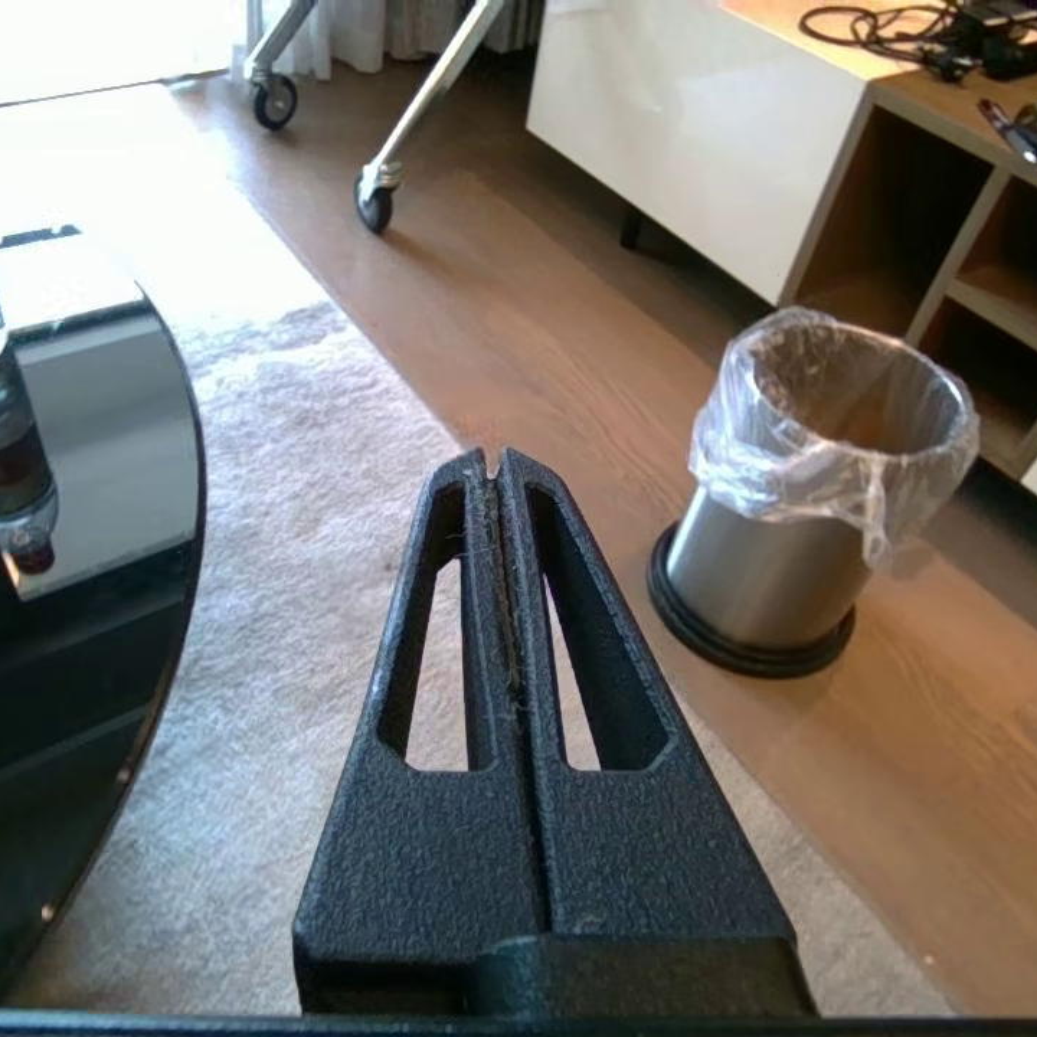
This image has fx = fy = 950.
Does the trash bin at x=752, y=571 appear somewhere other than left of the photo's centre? yes
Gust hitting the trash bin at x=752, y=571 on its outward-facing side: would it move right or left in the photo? left
